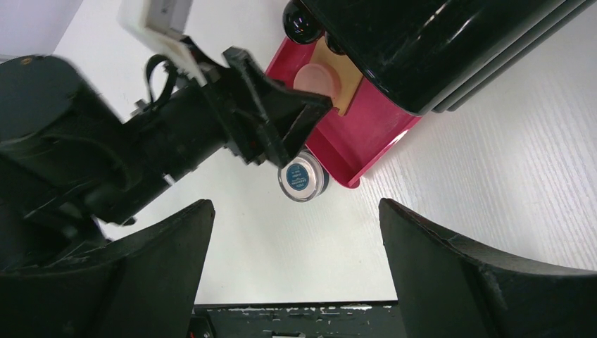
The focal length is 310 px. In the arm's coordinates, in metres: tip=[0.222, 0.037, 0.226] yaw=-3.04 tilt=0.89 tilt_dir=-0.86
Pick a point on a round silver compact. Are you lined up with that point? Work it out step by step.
Round silver compact: at (303, 177)
Going straight down, the gripper lands at: (412, 154)
Gap right in the picture ~ -0.122 m
Gap up in the picture ~ -0.037 m
Picture right, in the arm's axes = (cos(yaw), sin(yaw)) = (cos(-3.04), sin(-3.04)) = (-0.995, -0.101)
Picture up, in the arm's axes = (-sin(yaw), cos(yaw)) = (0.101, -0.995)
Move = gap right * picture right + gap up * picture up = -0.122 * (-0.995, -0.101) + (-0.037) * (0.101, -0.995) = (0.118, 0.049) m
New position = tip + move = (0.222, 0.037) + (0.118, 0.049) = (0.340, 0.086) m
Length of the move = sqrt(0.118**2 + 0.049**2) = 0.128 m
Lined up (within 0.02 m)? 0.128 >= 0.02, so no
